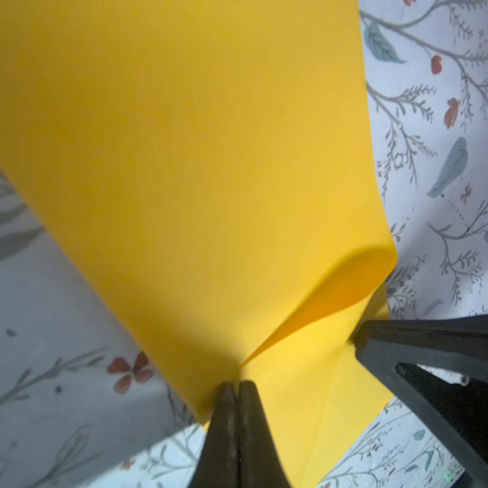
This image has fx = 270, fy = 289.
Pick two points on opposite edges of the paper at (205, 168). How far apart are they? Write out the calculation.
True size ≈ 9.9 cm
Edges: (77, 268), (360, 49)
Size in pixels = √((360 − 77)² + (268 − 49)²) = 358 px
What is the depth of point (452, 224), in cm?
14.9
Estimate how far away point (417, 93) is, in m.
0.105
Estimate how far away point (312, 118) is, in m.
0.082
